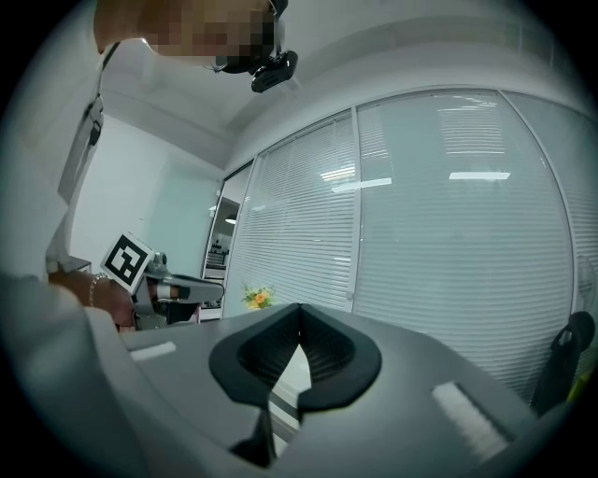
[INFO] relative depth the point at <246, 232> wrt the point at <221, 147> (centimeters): -82.9
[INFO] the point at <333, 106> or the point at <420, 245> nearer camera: point at <420, 245>
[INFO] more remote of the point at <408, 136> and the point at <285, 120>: point at <285, 120>
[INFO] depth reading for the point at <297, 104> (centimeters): 126.3
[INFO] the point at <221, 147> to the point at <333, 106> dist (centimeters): 197.7
